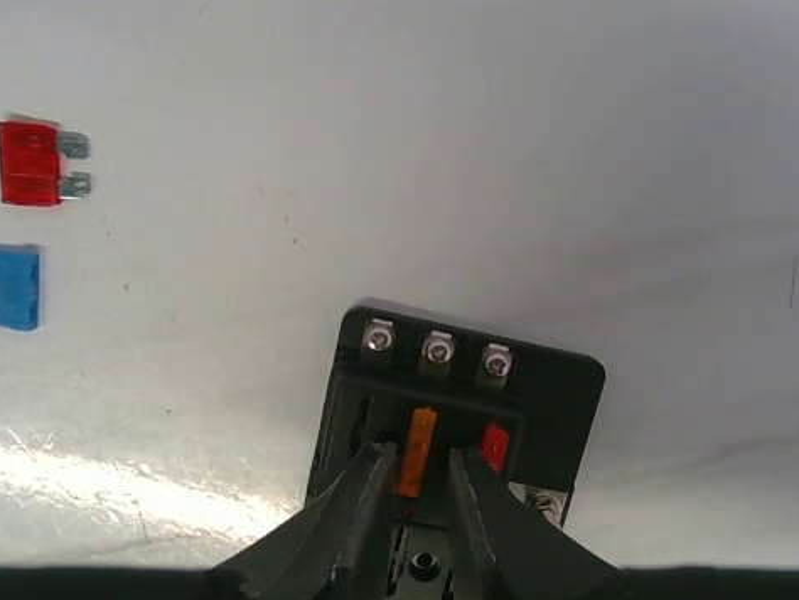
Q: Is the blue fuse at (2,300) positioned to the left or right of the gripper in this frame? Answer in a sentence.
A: I'd say left.
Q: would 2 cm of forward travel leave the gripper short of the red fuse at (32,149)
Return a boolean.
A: true
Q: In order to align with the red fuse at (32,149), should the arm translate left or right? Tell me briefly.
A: Left, that's it.
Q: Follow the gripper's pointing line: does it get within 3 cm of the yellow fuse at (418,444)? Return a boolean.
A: true
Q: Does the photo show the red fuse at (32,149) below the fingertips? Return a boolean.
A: False.
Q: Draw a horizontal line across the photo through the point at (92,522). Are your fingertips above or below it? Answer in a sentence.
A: In the photo, the fingertips are above the point at (92,522).
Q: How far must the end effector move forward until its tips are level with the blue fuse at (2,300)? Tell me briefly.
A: Around 3.6 cm forward.
